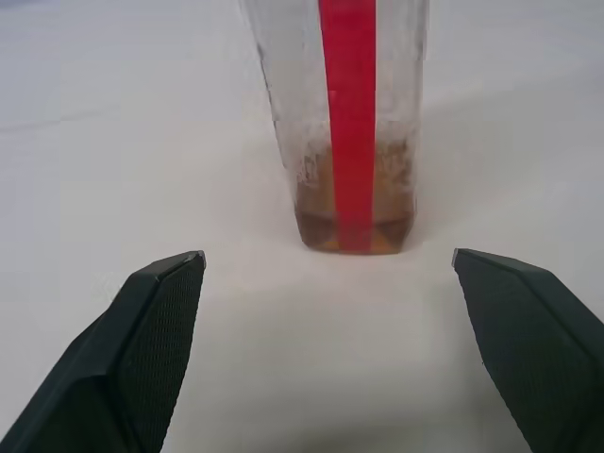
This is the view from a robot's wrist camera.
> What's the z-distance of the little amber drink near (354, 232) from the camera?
About 5.1 inches from the camera.
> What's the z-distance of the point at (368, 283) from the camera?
About 5.0 inches from the camera.
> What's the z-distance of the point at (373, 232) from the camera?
About 5.1 inches from the camera.
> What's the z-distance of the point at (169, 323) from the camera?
About 3.0 inches from the camera.
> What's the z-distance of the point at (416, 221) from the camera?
About 5.6 inches from the camera.
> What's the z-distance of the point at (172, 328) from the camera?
About 3.0 inches from the camera.
